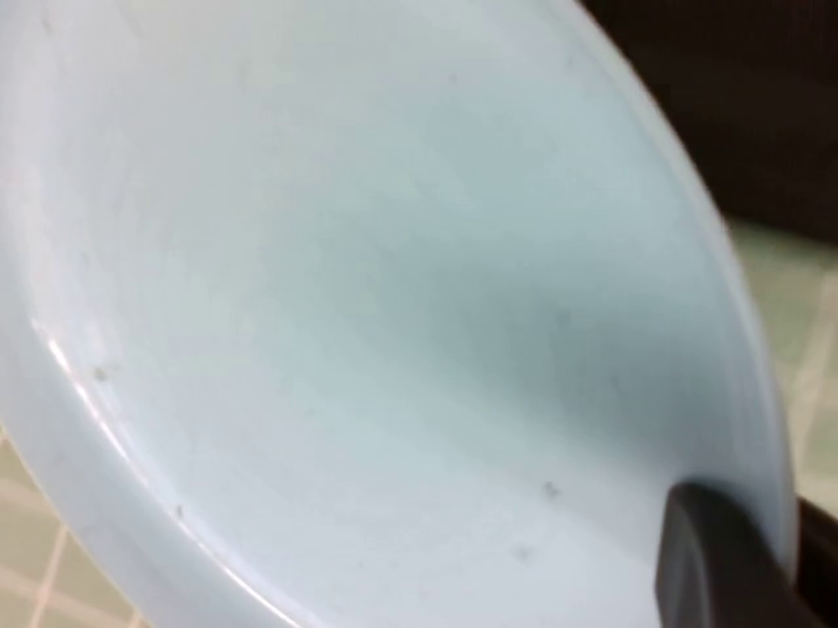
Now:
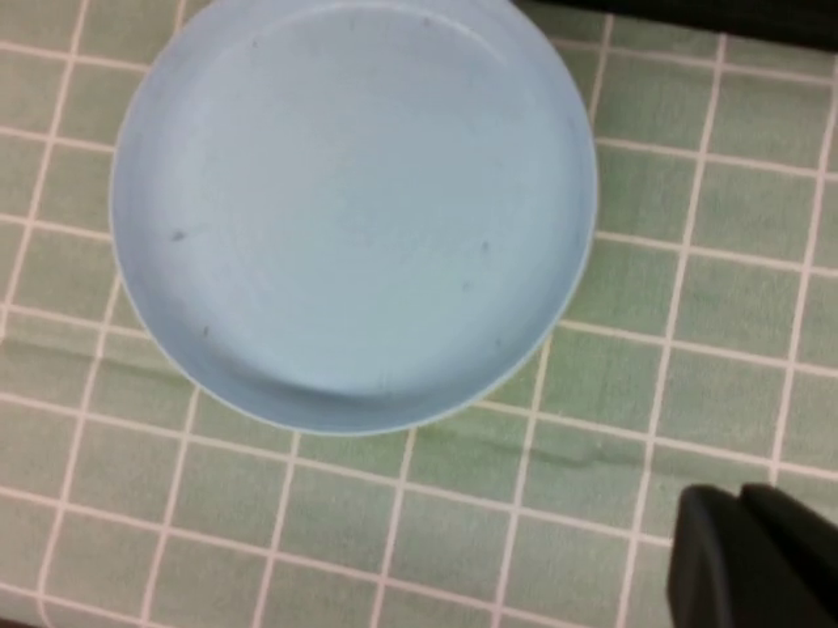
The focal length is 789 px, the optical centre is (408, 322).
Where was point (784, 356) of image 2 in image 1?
out of view
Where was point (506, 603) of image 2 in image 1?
out of view
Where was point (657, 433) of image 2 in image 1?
out of view
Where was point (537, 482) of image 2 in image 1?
out of view
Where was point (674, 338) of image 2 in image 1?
hidden
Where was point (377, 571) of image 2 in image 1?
out of view
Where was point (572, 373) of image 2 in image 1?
hidden
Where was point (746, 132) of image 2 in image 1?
out of view
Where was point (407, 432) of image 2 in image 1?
hidden
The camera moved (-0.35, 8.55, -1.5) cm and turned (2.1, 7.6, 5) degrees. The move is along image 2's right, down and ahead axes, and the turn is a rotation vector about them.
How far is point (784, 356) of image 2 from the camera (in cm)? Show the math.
In image 1: out of view, so can't triangulate
Depth ≈ 35.5 cm
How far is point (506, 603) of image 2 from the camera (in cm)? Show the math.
In image 1: out of view, so can't triangulate
Depth ≈ 35.8 cm
